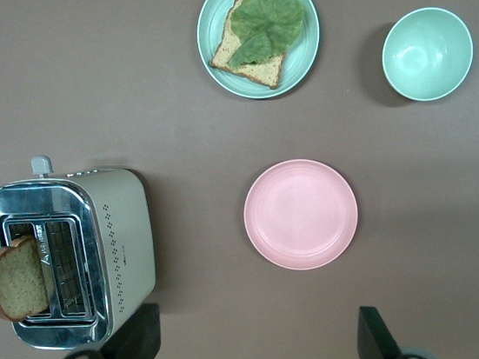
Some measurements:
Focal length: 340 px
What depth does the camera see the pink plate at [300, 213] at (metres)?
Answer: Along the camera's viewing axis, the pink plate at [300, 213] is 0.611 m out.
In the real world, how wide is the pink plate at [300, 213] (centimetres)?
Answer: The width of the pink plate at [300, 213] is 19.9 cm.
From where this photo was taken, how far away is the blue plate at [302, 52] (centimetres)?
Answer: From where the picture was taken, the blue plate at [302, 52] is about 55.6 cm away.
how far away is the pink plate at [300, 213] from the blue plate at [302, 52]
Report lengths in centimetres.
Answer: Measured in 3D, the distance from the blue plate at [302, 52] to the pink plate at [300, 213] is 27.4 cm.
